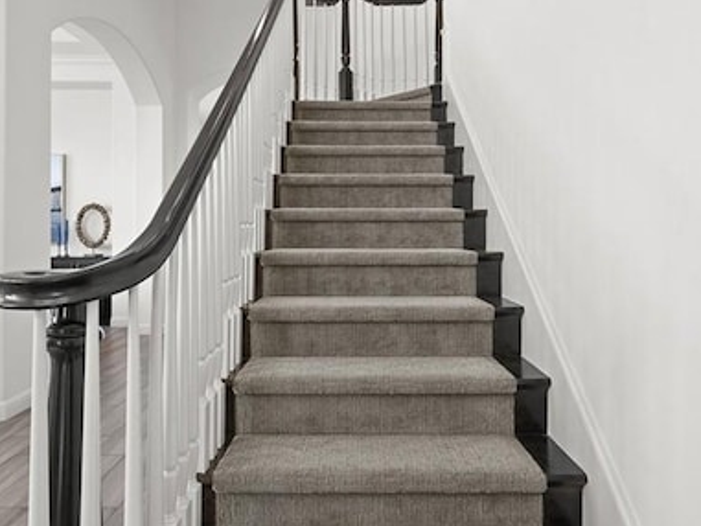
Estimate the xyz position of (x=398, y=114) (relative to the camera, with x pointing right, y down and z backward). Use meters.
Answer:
(0.29, -0.91, -4.02)

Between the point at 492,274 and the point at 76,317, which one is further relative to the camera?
the point at 492,274

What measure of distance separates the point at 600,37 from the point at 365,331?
1.21 m

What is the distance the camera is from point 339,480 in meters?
1.74

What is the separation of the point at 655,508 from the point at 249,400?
114cm

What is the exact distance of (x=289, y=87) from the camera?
3926 millimetres

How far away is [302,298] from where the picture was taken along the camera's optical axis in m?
2.53

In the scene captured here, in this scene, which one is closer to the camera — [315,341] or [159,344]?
[159,344]

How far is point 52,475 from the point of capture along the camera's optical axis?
1.13 metres

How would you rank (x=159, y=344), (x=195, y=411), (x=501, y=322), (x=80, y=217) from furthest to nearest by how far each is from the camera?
1. (x=80, y=217)
2. (x=501, y=322)
3. (x=195, y=411)
4. (x=159, y=344)

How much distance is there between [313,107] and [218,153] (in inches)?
93.3

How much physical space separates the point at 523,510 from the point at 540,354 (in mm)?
521

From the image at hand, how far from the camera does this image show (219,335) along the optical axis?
1.99 meters

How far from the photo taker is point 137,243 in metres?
1.29

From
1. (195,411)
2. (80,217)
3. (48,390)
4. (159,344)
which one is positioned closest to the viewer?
(48,390)

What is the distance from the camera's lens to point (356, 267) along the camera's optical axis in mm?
2604

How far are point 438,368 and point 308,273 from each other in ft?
2.41

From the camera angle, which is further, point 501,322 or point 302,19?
point 302,19

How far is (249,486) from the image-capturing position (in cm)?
174

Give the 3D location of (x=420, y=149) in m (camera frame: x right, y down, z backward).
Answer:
(0.36, -0.58, -3.37)

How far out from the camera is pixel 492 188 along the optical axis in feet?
9.14

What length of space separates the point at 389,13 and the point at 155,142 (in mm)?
2646

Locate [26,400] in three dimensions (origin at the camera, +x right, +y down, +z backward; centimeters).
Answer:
(-191, 80, -418)
